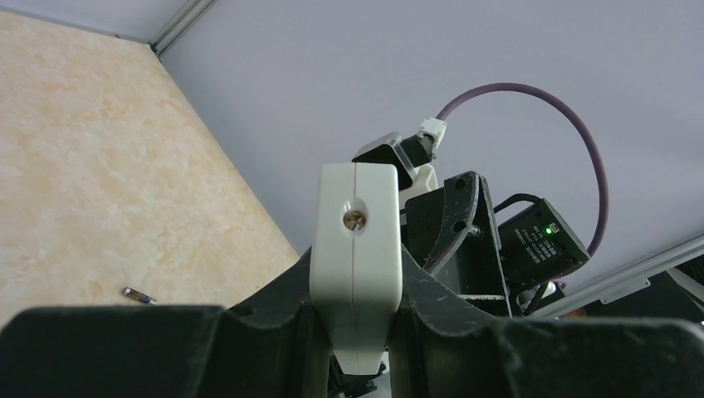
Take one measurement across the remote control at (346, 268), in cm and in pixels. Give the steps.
Real size ≈ 1.9 cm
Endpoints: (310, 268), (401, 268)
Size in the image = 401 − 310 = 91 px
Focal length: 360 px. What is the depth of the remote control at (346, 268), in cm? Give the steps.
Depth = focal length × real size / size in the image = 360 × 1.9 / 91 = 7.5 cm
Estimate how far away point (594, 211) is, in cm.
74.6
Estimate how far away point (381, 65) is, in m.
0.763
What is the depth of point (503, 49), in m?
0.709
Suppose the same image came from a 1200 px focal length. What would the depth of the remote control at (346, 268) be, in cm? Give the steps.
Depth = focal length × real size / size in the image = 1200 × 1.9 / 91 = 25.1 cm
